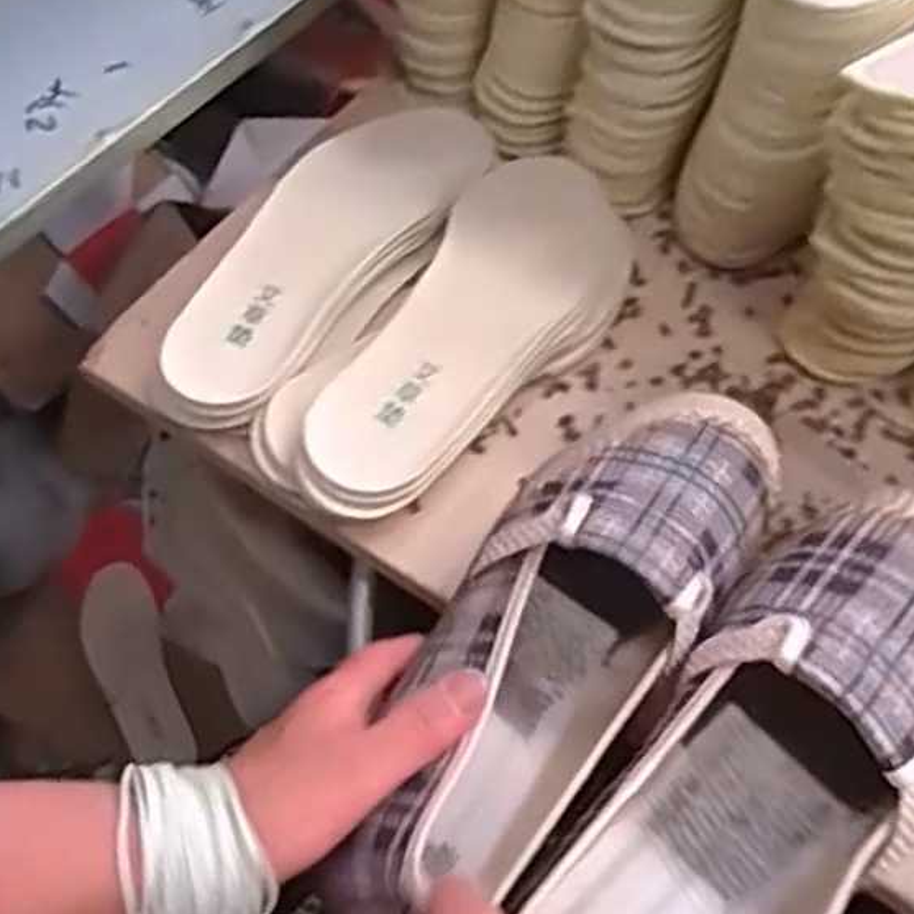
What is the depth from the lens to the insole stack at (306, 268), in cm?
55.3
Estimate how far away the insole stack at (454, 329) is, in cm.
53.5
